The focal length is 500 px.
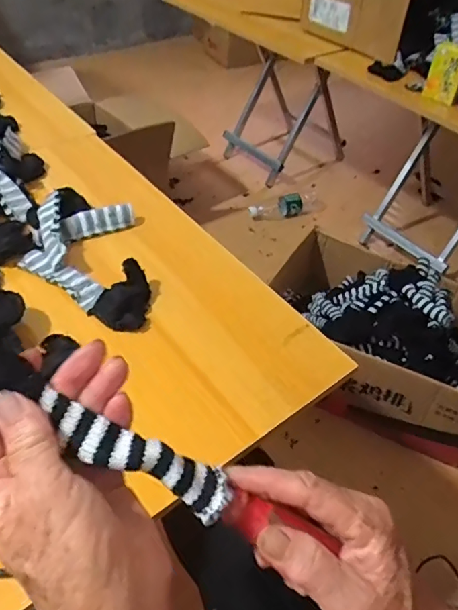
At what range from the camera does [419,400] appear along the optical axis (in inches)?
35.64

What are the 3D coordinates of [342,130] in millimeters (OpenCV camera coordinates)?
(382, -585, 1625)

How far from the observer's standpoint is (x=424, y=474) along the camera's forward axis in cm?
98.3

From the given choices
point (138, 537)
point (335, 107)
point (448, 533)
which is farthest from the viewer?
point (335, 107)

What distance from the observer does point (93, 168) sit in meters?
0.75

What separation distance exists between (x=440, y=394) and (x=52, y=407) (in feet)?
2.53

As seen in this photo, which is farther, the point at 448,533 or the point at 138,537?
the point at 448,533

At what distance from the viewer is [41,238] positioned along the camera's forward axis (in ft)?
2.03

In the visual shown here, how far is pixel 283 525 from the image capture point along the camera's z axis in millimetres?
280

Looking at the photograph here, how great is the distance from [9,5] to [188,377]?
2.18 m

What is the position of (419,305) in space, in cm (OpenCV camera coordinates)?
(37.5, 0.0, 96.6)

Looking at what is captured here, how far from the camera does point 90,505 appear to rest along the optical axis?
0.758ft

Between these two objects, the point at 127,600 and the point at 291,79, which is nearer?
the point at 127,600

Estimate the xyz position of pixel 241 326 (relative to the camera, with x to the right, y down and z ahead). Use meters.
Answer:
(0.014, 0.023, 0.553)

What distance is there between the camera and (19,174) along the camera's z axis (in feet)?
2.33

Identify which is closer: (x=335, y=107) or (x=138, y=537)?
(x=138, y=537)

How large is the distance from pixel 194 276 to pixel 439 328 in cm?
56.4

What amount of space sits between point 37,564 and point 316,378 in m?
0.34

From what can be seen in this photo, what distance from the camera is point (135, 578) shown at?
230 mm

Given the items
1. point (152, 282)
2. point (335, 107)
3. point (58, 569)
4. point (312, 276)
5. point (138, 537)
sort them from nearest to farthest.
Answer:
point (58, 569), point (138, 537), point (152, 282), point (312, 276), point (335, 107)

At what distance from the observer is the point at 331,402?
3.429ft

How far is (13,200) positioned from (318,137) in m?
1.30

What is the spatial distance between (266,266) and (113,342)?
90.8 cm
